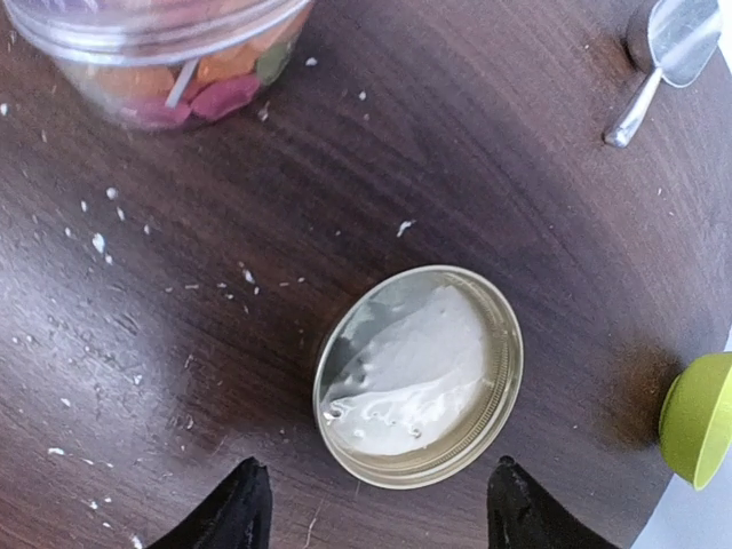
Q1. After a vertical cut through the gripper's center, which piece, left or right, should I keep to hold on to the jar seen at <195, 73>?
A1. left

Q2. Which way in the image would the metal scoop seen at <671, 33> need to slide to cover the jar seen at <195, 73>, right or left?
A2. left

